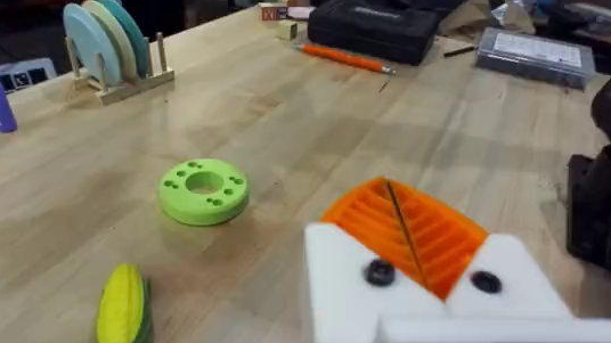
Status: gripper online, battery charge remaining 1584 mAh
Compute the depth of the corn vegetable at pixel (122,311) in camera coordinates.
0.281 m.
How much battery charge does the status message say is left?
1584 mAh
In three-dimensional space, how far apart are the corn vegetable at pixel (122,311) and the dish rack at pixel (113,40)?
0.387 m.
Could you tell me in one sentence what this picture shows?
A gripper with white and orange parts reaches over a wooden table holding a toy ear of corn, a green ring with holes, a small rack of plates, and some cases and clutter at the back.
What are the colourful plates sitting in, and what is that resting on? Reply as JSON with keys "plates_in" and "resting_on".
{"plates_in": "wooden rack", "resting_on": "table"}
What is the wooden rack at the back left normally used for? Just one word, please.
Drying
